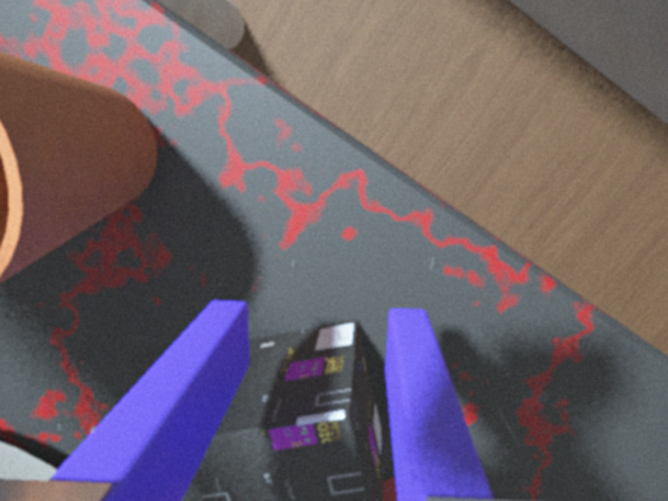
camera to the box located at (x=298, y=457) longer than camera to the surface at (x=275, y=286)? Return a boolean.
false
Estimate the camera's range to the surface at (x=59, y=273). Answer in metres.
0.235
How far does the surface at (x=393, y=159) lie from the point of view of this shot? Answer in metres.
0.971
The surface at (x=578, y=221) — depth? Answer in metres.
0.972
